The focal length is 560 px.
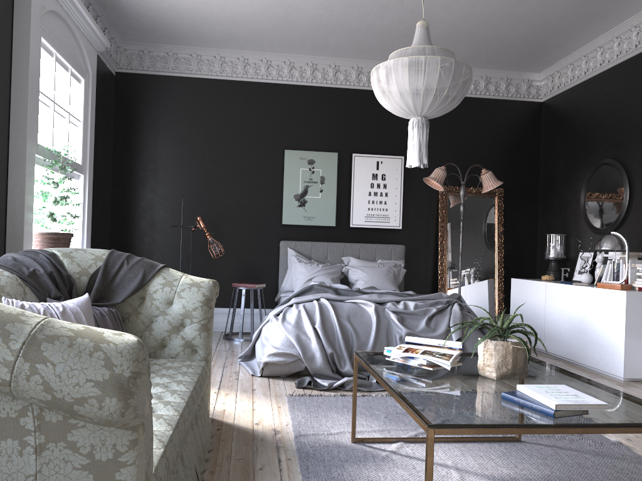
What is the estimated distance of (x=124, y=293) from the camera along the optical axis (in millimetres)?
3598

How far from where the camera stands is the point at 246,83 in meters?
7.80

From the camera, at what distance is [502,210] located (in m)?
8.20

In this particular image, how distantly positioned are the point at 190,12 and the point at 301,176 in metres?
2.54

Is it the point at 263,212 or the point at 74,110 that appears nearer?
the point at 74,110

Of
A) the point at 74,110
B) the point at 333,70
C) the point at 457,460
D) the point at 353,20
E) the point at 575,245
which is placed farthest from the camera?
the point at 333,70

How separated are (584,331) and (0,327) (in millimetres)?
5975

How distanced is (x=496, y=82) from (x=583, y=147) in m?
1.70

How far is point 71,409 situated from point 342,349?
3.80m

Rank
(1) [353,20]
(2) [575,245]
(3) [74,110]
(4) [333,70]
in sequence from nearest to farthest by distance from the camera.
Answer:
(3) [74,110]
(1) [353,20]
(2) [575,245]
(4) [333,70]

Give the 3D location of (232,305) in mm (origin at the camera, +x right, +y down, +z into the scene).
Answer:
(-1236, 754, 7797)

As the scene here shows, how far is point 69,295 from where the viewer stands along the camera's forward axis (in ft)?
11.3

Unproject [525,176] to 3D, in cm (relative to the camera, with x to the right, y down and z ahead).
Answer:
(306, -113, 832)

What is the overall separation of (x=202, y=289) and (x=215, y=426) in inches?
35.8

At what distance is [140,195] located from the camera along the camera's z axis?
7.63m

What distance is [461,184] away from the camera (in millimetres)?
8199

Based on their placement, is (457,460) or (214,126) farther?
(214,126)

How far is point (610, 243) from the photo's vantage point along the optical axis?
5.65 m

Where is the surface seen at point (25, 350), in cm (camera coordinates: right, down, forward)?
(-68, 23, 127)

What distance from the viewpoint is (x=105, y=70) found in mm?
7068

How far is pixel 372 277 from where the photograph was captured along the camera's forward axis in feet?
23.8

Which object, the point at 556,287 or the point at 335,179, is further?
the point at 335,179

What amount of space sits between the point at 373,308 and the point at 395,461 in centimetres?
229
